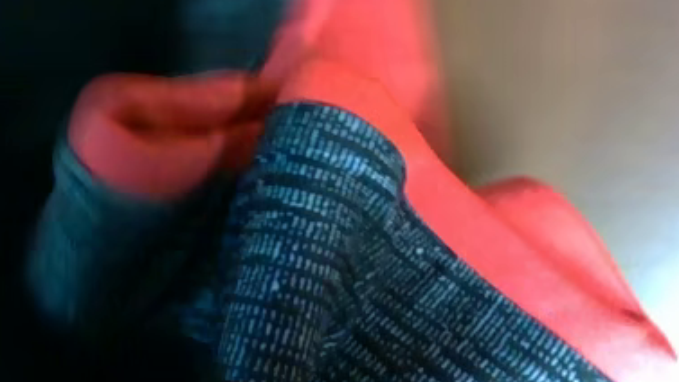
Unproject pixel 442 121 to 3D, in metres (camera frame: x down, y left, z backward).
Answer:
(-0.016, -0.024, -0.145)

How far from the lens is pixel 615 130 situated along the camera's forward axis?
0.452 ft

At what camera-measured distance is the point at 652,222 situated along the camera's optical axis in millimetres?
140

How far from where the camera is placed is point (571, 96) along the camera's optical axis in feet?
0.454

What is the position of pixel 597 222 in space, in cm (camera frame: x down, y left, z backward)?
(0.8, -5.8, -14.2)

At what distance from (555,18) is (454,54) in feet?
0.071

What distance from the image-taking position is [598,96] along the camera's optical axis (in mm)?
137

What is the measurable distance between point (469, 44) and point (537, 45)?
0.047 ft

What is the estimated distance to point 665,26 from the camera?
13.3 centimetres

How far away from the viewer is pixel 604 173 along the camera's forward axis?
14.0 cm

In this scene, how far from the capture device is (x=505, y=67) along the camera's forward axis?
0.459 ft

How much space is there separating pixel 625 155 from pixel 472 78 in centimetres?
3.7

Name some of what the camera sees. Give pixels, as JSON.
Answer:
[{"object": "pants", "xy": [373, 301]}]

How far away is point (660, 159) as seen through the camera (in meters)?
0.137

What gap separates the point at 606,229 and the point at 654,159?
18mm
